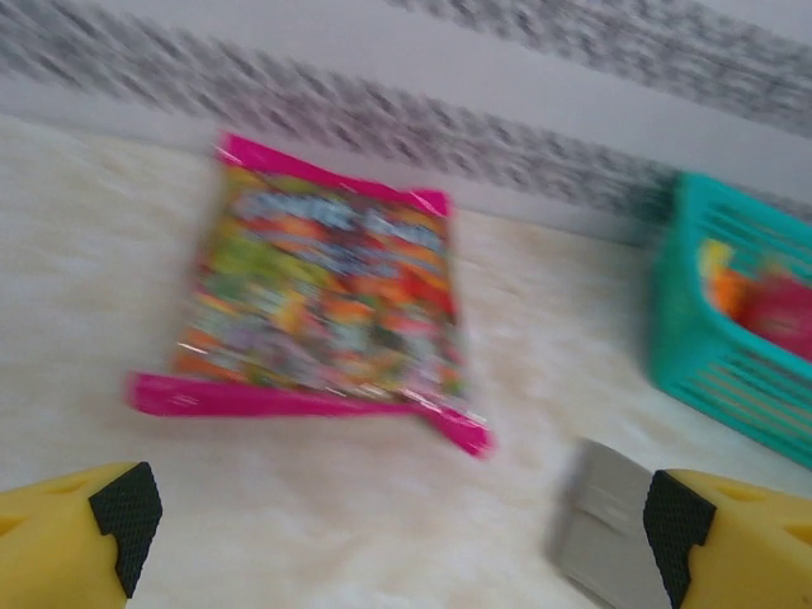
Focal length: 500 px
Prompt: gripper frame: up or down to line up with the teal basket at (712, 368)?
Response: down

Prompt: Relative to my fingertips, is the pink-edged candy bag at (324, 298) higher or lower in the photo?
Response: higher

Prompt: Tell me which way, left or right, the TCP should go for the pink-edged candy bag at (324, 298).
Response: left

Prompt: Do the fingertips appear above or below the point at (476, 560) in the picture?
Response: above

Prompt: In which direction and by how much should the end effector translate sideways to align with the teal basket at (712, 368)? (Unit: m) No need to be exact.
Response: right by 0.24 m

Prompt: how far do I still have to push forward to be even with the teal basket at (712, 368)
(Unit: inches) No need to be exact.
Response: 10 in

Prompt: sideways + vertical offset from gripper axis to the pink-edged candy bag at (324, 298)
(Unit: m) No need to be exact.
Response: left by 0.05 m, down by 0.07 m

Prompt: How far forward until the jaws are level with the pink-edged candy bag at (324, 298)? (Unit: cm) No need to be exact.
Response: 23 cm

